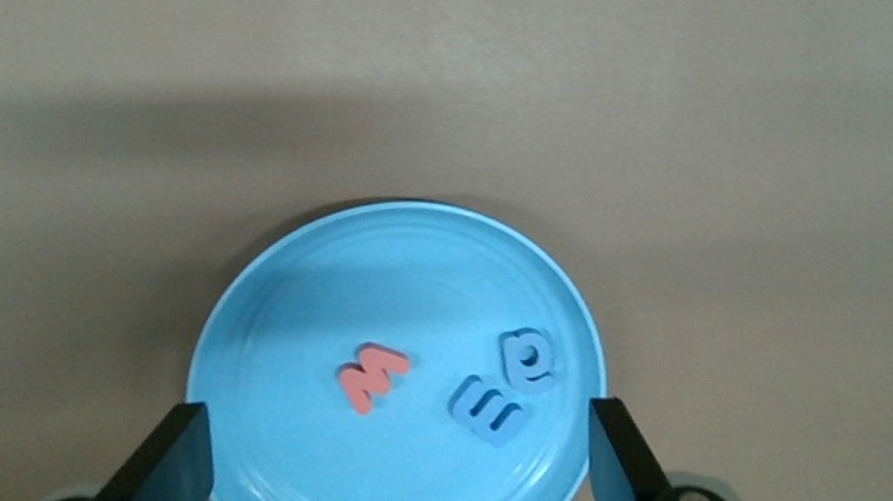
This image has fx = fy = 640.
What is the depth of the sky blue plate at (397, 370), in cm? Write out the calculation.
True span ≈ 19.3 cm
Opposite edges: (190, 385), (603, 385)
Span in the image = 603 − 190 = 413 px
Depth = focal length × true span ÷ span in the image = 640 × 19.3 ÷ 413 = 29.9 cm
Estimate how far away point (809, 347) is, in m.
0.35
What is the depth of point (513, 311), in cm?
32.0
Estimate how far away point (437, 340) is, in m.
0.32
